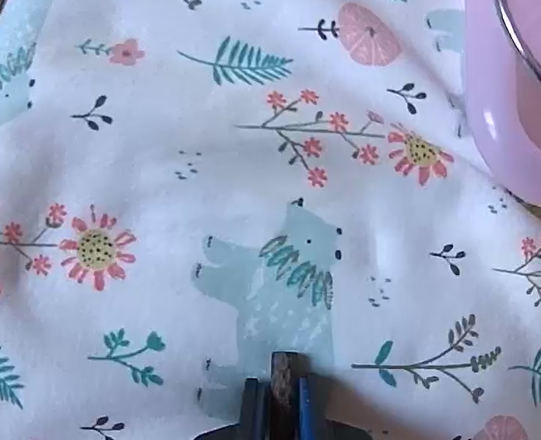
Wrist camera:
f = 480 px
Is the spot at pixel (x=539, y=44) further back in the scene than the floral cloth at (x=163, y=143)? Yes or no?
no
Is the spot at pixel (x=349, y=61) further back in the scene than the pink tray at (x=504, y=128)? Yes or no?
yes
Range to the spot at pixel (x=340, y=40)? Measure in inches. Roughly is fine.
It's roughly 5 inches from the lens.
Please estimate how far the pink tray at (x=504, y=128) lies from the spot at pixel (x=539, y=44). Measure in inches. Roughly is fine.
1 inch
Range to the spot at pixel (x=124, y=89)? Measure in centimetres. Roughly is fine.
That's 13 centimetres.
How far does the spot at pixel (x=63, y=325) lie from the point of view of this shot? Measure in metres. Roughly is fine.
0.11 metres from the camera.
